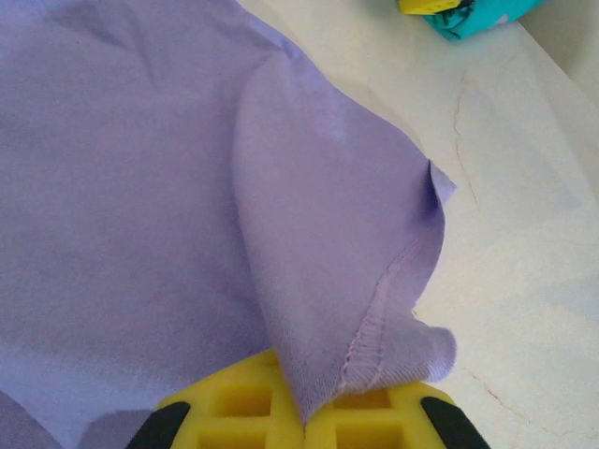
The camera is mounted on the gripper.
Find the distance between the purple t-shirt at (328, 282) and the camera. Answer: about 0.207m
Would you say the spot at pixel (476, 409) or the spot at pixel (392, 155) is farther from the camera? Answer: the spot at pixel (392, 155)
Does the spot at pixel (388, 172) appear deeper in the image than the spot at pixel (534, 86)? (Y/N) Answer: N
Find the depth of the spot at pixel (339, 19). Answer: about 0.348m
How much more remote from the camera is the spot at pixel (217, 172) than the spot at pixel (328, 369)? Answer: about 0.156m
Estimate the distance that separates the purple t-shirt at (328, 282) and the spot at pixel (339, 19). Answer: about 0.268m
Estimate the true distance between the spot at pixel (217, 172) and the spot at pixel (534, 86). Answer: about 0.416m
